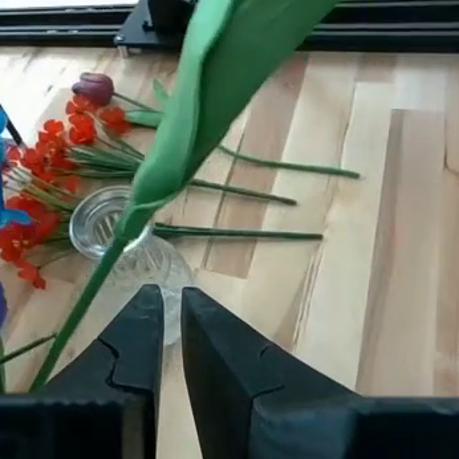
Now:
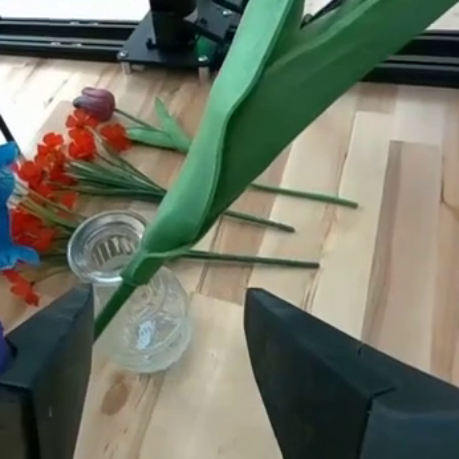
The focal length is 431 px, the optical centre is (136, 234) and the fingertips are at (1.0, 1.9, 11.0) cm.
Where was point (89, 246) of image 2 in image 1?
[90, 222]
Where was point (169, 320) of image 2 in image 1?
[173, 295]
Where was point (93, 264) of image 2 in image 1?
[95, 239]
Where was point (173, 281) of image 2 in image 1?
[176, 257]
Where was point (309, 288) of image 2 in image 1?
[313, 259]
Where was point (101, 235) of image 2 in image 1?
[102, 211]
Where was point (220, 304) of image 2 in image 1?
[225, 279]
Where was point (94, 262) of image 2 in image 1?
[96, 237]
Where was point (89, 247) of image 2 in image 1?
[90, 223]
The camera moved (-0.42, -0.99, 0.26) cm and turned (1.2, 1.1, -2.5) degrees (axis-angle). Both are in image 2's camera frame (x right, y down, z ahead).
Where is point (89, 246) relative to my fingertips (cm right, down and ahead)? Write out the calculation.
Same point in image 1: (90, 222)
Lens distortion: small
Without the rotation = (90, 222) rotated by (-1.2, -1.1, 2.5) degrees = (82, 229)
Disparity in y = 229 - 246 = -17 px
Pixels from centre = 229 - 234 = -5 px
Depth = (focal length * move down - pixels from centre * move ahead) / disparity = (431 * (-0.99) - (-5) * 0.26) / (-17) = (-426.69 - (-1.3)) / (-17) = -425.39 / (-17) = 25.0 cm
Right of the camera = (x - centre x) * depth / focal length = (89 - 136) * 25.0 / 431 = -2.7 cm
Down from the camera = (y - centre y) * depth / focal length = (246 - 234) * 25.0 / 431 = 0.7 cm
Offset = (right, down, depth) - fingertips = (-2.7, 0.7, 25.0) - (1.0, 1.9, 11.0) = (-3.7, -1.2, 14.0) cm
Would closing now pinch that exact spot? no
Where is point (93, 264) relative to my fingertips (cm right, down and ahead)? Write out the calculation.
Same point in image 1: (95, 239)
Lens distortion: small
Without the rotation = (95, 239) rotated by (-1.2, -1.1, 2.5) degrees = (86, 246)
Disparity in y = 246 - 264 = -18 px
Pixels from centre = 246 - 234 = 12 px
Depth = (focal length * move down - pixels from centre * move ahead) / disparity = (431 * (-0.99) - 12 * 0.26) / (-18) = (-426.69 - 3.12) / (-18) = -429.81 / (-18) = 23.9 cm
Right of the camera = (x - centre x) * depth / focal length = (93 - 136) * 23.9 / 431 = -2.4 cm
Down from the camera = (y - centre y) * depth / focal length = (264 - 234) * 23.9 / 431 = 1.7 cm
Offset = (right, down, depth) - fingertips = (-2.4, 1.7, 23.9) - (1.0, 1.9, 11.0) = (-3.4, -0.2, 12.9) cm
Would closing now pinch that exact spot? no
